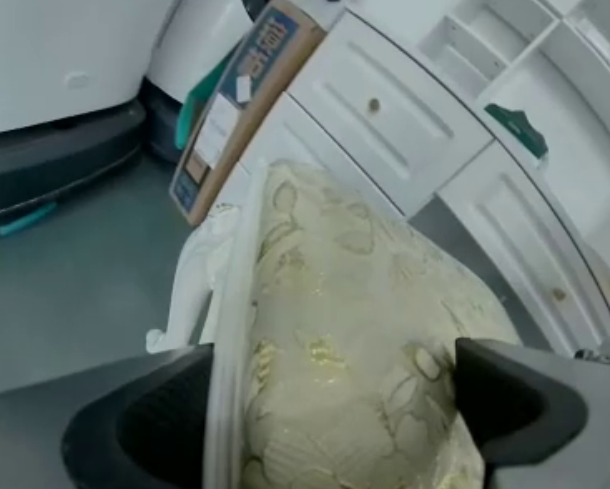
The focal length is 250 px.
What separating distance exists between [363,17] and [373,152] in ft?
0.922

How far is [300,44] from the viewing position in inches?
16.89

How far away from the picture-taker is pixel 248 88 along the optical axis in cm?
52.0

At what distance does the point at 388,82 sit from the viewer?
39.2cm

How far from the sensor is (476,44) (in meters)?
0.526

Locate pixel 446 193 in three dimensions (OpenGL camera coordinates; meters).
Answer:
(0.253, 0.089, -0.401)

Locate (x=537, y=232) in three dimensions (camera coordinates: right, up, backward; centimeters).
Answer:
(40.7, 1.3, -33.4)

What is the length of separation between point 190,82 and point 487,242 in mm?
844

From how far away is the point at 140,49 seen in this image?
468 millimetres

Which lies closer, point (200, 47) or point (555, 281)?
point (555, 281)

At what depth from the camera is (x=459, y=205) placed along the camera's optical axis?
0.395 metres

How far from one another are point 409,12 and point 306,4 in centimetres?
44.8

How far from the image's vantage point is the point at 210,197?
2.286 ft

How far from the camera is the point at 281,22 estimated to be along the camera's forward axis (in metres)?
0.424

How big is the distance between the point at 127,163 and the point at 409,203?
2.670 feet

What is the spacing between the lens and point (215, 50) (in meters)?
0.546

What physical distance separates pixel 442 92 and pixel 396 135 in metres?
0.116

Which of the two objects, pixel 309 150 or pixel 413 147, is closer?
pixel 413 147

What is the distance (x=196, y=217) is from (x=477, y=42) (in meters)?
1.030

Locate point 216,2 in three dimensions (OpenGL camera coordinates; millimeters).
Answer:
(-264, 649, -496)

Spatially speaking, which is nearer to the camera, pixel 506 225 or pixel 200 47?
pixel 506 225
